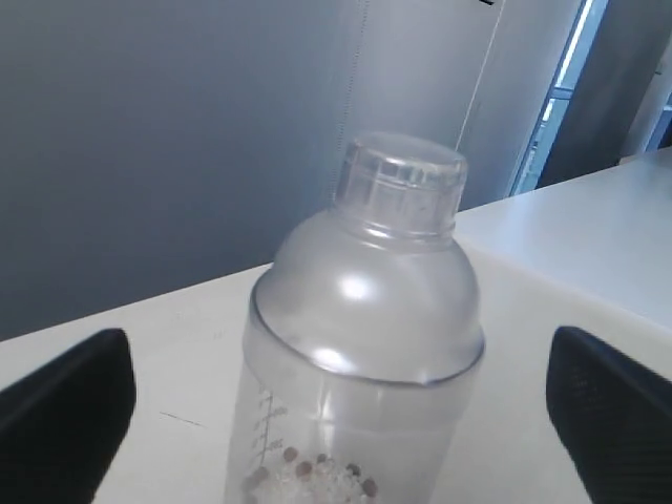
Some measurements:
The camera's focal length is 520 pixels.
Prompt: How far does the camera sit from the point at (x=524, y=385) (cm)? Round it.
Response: That's 45 centimeters.

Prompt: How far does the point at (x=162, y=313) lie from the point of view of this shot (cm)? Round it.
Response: That's 46 centimeters.

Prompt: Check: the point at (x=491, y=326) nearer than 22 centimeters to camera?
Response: no

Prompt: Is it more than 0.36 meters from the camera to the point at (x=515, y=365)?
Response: yes

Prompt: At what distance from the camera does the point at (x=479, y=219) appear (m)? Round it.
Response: 0.84 meters or so.

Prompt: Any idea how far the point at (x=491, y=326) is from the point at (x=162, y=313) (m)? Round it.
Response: Around 0.33 meters.

